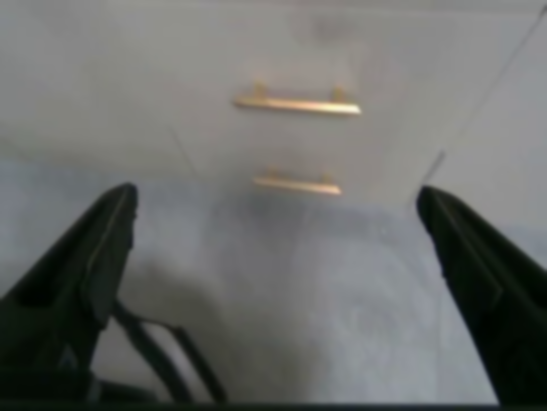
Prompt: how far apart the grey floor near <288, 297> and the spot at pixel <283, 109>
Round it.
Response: Approx. 43 centimetres.

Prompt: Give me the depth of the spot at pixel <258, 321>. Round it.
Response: Approx. 76 centimetres.

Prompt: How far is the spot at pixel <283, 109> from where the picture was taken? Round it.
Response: Approx. 47 centimetres.

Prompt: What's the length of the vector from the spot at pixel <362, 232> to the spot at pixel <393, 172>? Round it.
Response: Approx. 26 centimetres.

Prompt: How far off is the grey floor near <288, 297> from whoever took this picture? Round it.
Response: Approx. 77 centimetres.

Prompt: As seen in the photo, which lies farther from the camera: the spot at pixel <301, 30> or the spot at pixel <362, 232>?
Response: The spot at pixel <362, 232>.

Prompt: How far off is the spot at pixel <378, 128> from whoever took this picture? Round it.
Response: Approx. 49 centimetres.

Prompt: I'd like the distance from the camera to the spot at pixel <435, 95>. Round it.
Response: Approx. 42 centimetres.

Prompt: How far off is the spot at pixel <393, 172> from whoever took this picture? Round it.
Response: Approx. 58 centimetres.

